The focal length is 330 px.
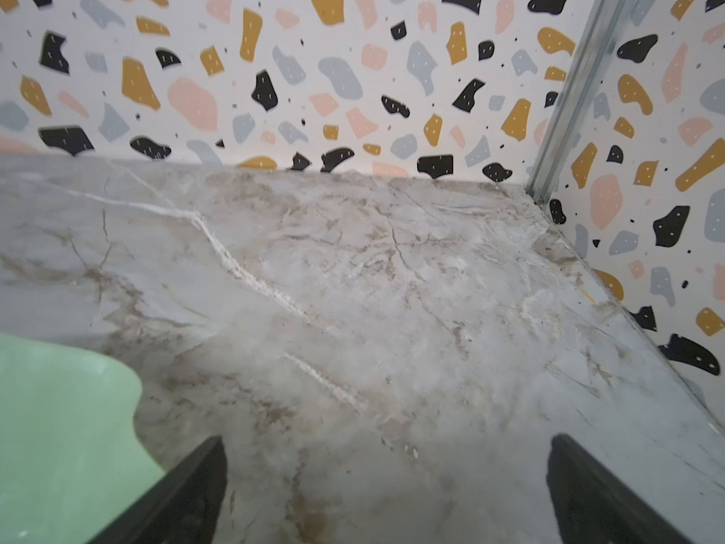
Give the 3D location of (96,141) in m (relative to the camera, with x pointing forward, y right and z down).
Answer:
(0.461, -0.349, -0.163)

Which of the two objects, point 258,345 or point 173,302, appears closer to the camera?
point 258,345

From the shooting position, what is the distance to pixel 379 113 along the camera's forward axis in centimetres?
44.2

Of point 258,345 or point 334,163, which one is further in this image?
point 334,163

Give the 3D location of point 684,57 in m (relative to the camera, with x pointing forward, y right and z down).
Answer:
(0.292, 0.316, -0.197)

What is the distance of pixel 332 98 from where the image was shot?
1.415ft

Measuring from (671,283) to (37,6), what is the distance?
715mm

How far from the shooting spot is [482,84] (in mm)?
421

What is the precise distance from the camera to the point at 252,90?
0.426m

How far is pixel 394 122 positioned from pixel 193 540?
0.453 metres

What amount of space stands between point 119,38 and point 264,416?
43.8 cm

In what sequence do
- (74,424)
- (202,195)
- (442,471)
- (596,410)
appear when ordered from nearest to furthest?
(74,424) < (442,471) < (596,410) < (202,195)

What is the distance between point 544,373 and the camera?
0.764 feet

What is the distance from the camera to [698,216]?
0.916 feet

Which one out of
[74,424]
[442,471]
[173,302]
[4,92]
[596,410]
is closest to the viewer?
[74,424]

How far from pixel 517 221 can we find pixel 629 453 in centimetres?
25.4

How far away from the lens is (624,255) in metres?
0.356

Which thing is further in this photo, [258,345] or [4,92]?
[4,92]

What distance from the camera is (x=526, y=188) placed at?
50.5cm

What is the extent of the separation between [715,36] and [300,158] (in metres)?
0.461

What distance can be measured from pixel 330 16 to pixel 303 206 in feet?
0.689

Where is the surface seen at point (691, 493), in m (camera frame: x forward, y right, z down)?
(0.177, 0.191, 0.121)

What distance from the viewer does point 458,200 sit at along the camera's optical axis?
1.365 feet
